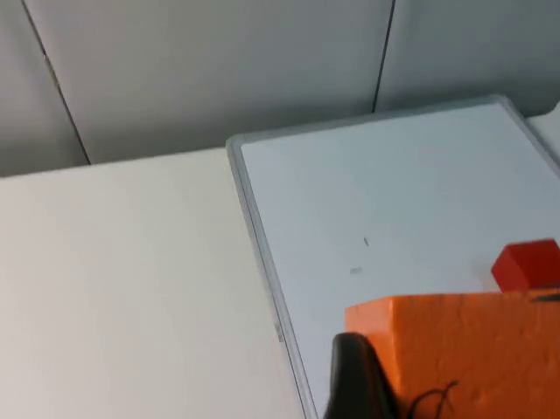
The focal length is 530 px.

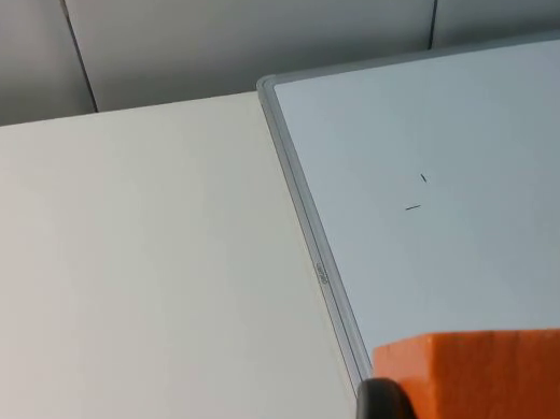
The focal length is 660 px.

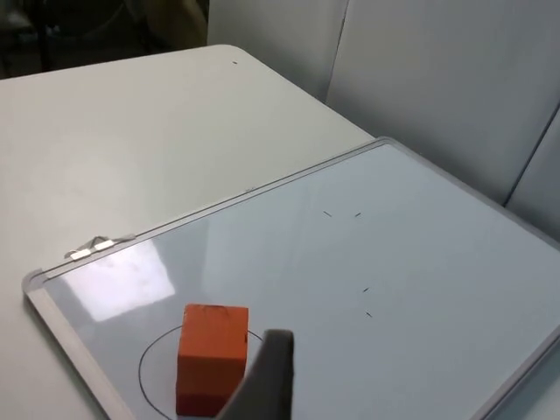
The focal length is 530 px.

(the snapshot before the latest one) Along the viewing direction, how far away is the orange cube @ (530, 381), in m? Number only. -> 0.103
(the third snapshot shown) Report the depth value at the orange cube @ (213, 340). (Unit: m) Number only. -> 0.399
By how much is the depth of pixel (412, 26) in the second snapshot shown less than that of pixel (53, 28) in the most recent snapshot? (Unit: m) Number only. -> 1.785
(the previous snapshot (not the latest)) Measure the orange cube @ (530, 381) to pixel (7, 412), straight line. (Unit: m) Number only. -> 0.449
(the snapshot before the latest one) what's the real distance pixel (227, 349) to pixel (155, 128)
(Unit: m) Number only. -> 0.290
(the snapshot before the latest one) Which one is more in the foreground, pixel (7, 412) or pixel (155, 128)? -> pixel (7, 412)
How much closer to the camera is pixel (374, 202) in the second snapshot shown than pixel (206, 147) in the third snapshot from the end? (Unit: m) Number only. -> 0.155
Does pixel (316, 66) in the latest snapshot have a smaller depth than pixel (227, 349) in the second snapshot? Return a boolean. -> false
